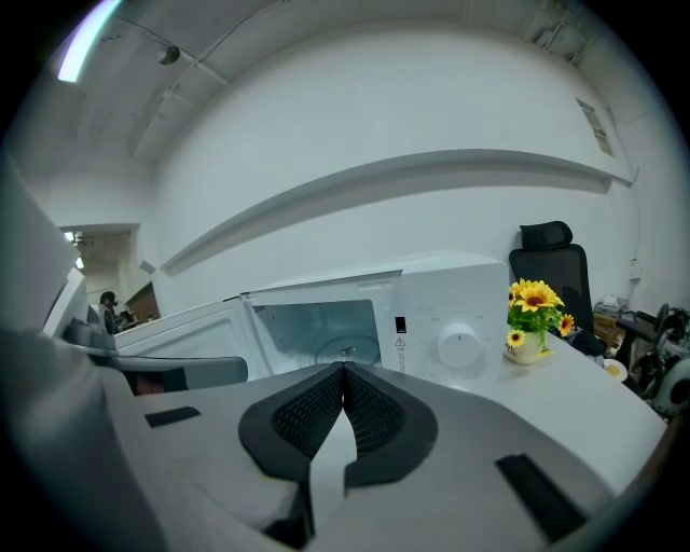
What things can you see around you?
I can see a white microwave with its door open, a pot of yellow flowers, a black office chair and a white table.
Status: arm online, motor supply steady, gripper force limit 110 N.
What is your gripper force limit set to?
110 N
I need to know: is the spot at pixel (370, 246) over 200 centimeters from the camera? True or false?
false
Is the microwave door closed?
No, the microwave door is open.
What's the camera depth reading for the spot at pixel (326, 160)?
Maybe 75.3 centimeters.
How much larger is the depth of the spot at pixel (216, 167) than that of the control knob @ (458, 346)?
The spot at pixel (216, 167) sits 82.3 centimeters further back.
How far off is the spot at pixel (221, 198) from whoever took this picture?
It's about 96.7 centimeters away.
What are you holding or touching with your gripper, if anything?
A thin white piece shows between my gripper's jaws, but I can't tell whether I'm holding it.
